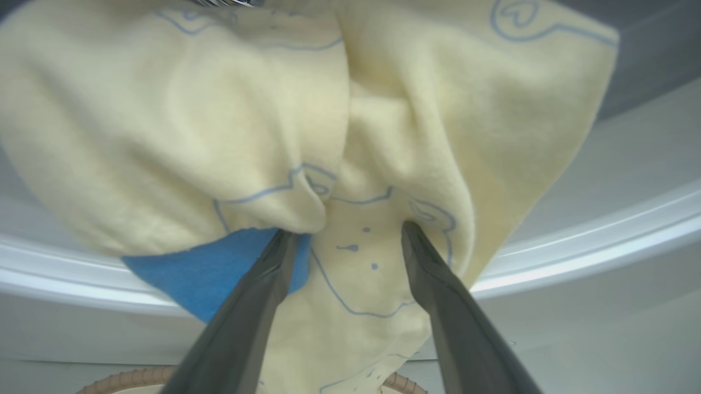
From where the camera is, is the surface at (576,362) the more distant one compared to the surface at (563,233)?
=> yes
Judging from the image, how far is the surface at (582,359) from the surface at (487,280)? A rough figure will do.
=> approx. 43 centimetres
Farther one, the surface at (445,307) or the surface at (582,359)?
=> the surface at (582,359)
please estimate depth for the surface at (477,343)
A rough figure will do.
=> approx. 6 centimetres
Camera distance of the surface at (609,372)? A rough figure will do.
=> approx. 39 centimetres
Camera distance of the surface at (487,280)? A rough figure will do.
=> approx. 14 centimetres
